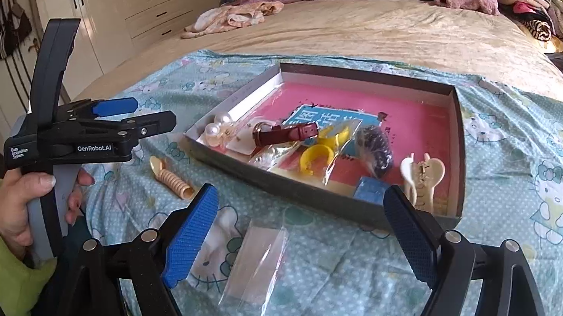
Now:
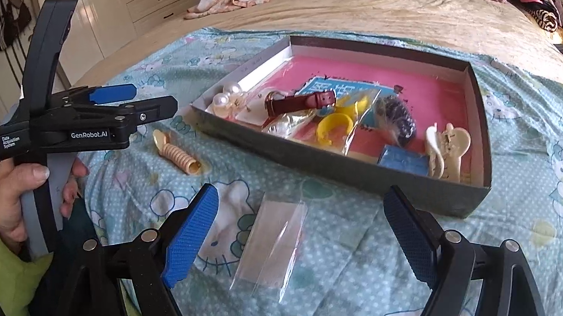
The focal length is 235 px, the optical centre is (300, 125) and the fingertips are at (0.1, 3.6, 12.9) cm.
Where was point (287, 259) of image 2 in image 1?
[269, 279]
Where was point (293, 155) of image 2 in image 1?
[277, 186]
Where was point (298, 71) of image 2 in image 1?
[287, 98]
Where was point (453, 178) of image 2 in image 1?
[427, 207]
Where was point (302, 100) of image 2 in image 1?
[286, 133]
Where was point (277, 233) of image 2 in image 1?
[260, 257]
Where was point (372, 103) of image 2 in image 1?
[352, 134]
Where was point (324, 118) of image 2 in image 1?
[308, 149]
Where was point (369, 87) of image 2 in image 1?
[353, 115]
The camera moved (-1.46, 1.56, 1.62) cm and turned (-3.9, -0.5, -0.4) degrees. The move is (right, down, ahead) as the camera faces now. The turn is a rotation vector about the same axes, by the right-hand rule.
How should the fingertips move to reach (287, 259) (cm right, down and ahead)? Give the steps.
In image 1: (269, 279)
Lens distortion: too large to triangulate
Estimated depth ≈ 14.1 cm
Right of the camera ≈ -0.9 cm
Down from the camera ≈ 9.1 cm
Offset = (right, down, depth) - fingertips = (-0.9, 9.1, 14.1) - (0.1, 3.6, 12.9) = (-1.0, 5.5, 1.2) cm
Would the fingertips close on that exact spot? no
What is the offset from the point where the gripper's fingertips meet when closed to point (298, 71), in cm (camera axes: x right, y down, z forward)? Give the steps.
In image 1: (287, 98)
Lens distortion: too large to triangulate
Estimated depth ≈ 35.6 cm
Right of the camera ≈ -0.4 cm
Down from the camera ≈ -8.5 cm
Offset = (right, down, depth) - fingertips = (-0.4, -8.5, 35.6) - (0.1, 3.6, 12.9) = (-0.5, -12.1, 22.7) cm
Would the fingertips close on that exact spot? no
